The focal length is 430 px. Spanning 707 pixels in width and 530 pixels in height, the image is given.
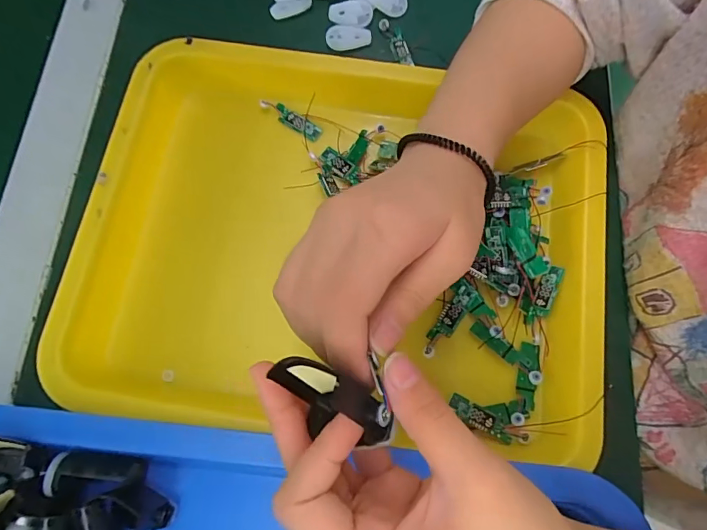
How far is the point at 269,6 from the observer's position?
0.360 meters

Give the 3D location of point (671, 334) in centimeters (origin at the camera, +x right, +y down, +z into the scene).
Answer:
(19.4, 4.2, 26.4)

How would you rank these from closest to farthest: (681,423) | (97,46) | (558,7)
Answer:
(558,7), (681,423), (97,46)

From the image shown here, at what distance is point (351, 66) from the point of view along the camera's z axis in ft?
1.024

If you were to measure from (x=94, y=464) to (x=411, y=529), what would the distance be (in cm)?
19.5

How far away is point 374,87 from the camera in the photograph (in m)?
0.315

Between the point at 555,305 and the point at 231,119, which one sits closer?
the point at 555,305

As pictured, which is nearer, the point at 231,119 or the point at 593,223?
the point at 593,223

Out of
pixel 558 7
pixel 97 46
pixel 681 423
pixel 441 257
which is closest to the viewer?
pixel 441 257

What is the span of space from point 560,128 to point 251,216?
22.7 cm

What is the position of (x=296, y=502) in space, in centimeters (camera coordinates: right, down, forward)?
(-1.9, 7.8, 14.2)

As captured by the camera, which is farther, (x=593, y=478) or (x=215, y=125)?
(x=215, y=125)

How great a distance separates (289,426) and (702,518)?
287 mm

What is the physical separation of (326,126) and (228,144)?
0.073 metres

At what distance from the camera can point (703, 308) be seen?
23.9 centimetres

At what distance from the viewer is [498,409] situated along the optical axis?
10.71 inches

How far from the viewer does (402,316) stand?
0.170 metres

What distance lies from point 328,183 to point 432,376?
0.488ft

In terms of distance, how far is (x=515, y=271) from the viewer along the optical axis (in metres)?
0.287

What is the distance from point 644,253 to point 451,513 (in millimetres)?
208

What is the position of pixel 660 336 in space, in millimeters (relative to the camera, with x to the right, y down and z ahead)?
(191, 45, 269)

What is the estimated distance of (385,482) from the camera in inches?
7.14

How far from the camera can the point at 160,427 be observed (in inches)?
9.43
